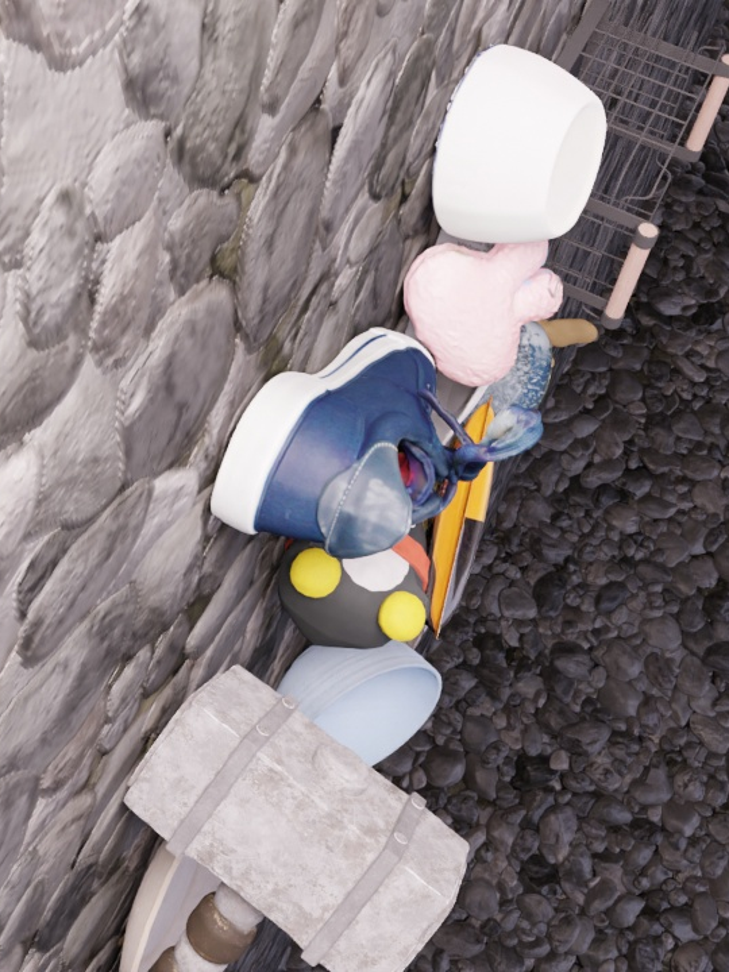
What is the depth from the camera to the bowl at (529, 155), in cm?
73.0
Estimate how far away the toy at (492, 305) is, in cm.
80.4
